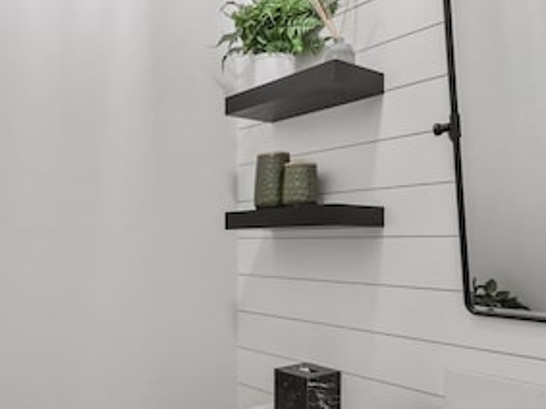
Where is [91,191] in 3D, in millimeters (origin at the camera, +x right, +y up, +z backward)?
(-546, 35, -1635)

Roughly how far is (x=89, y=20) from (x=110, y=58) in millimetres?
122

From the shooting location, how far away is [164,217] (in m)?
1.80

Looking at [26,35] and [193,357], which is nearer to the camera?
[26,35]

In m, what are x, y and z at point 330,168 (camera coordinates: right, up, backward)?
(0.16, 0.10, -1.68)

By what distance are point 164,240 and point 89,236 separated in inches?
10.1

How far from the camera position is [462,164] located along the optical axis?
1350 millimetres

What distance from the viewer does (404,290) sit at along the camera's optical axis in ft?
4.79

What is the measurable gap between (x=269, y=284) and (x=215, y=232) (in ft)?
0.86

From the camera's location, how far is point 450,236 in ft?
4.50

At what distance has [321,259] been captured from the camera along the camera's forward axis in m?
1.68

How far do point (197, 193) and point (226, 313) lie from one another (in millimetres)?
432

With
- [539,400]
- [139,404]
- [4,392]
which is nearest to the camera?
[539,400]

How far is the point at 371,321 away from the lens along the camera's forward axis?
153 cm

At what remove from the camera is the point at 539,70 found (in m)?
1.26

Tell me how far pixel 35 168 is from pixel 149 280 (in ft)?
1.60

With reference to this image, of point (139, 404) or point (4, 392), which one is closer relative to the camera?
point (4, 392)

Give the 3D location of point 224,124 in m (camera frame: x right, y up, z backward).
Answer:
(-0.18, 0.27, -1.98)

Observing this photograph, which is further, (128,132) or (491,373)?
(128,132)

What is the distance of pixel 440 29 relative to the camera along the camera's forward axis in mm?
1424

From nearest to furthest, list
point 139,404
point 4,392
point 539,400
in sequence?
point 539,400
point 4,392
point 139,404

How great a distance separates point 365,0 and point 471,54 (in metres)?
0.39

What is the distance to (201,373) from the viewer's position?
1.84 meters
